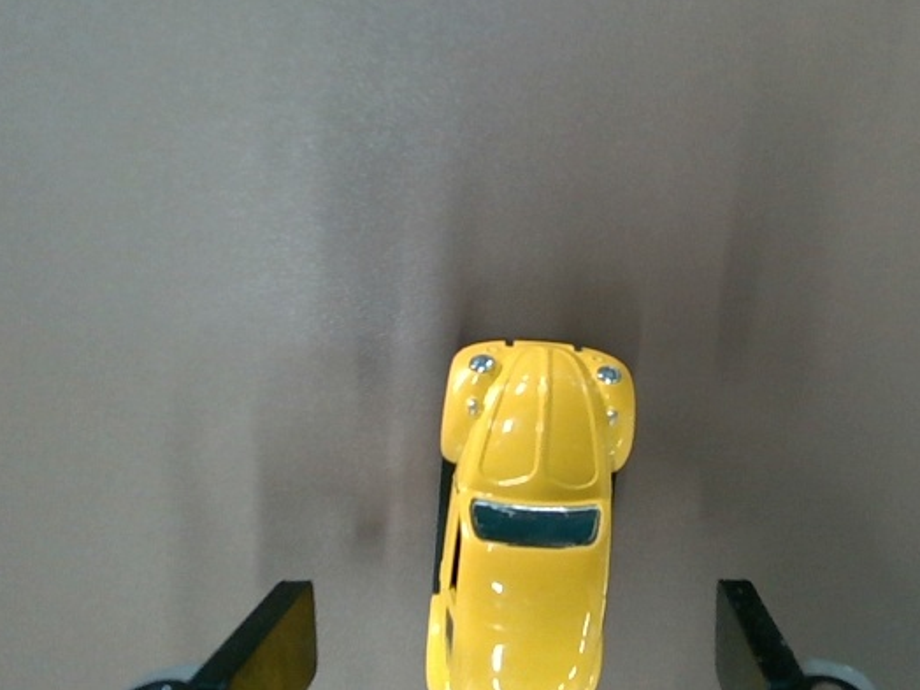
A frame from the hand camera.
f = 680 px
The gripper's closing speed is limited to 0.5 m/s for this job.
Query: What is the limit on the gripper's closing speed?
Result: 0.5 m/s
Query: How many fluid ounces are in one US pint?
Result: 16 fluid ounces
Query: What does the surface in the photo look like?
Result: It is a plain, smooth grey surface with soft shadows and a slight sheen.
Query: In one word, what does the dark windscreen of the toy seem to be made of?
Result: Plastic
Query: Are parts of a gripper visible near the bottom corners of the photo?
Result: Yes, a gripper finger can be seen near each bottom corner.
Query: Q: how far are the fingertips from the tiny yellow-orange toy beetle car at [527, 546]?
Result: 2.2 cm
